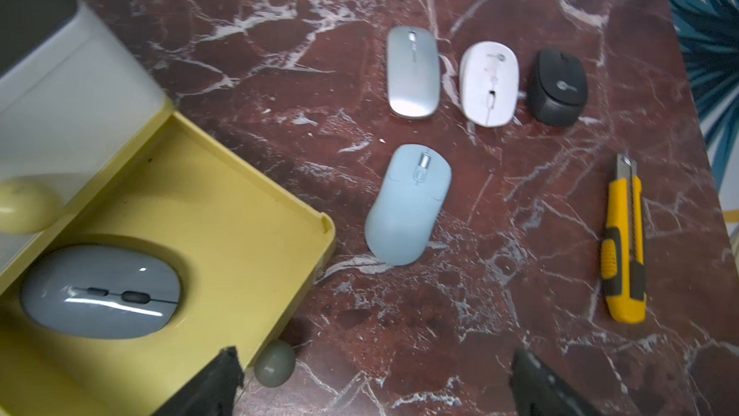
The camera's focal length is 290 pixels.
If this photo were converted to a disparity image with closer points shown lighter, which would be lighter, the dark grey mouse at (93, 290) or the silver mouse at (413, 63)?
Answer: The dark grey mouse.
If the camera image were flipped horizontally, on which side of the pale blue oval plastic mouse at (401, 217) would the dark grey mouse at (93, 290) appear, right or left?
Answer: Right.
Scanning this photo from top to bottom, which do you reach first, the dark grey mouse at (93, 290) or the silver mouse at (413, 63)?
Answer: The silver mouse.
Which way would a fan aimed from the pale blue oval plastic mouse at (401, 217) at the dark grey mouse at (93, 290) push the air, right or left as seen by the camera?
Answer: Left.
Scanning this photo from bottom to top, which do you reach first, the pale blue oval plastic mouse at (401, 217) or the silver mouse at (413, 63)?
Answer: The pale blue oval plastic mouse.
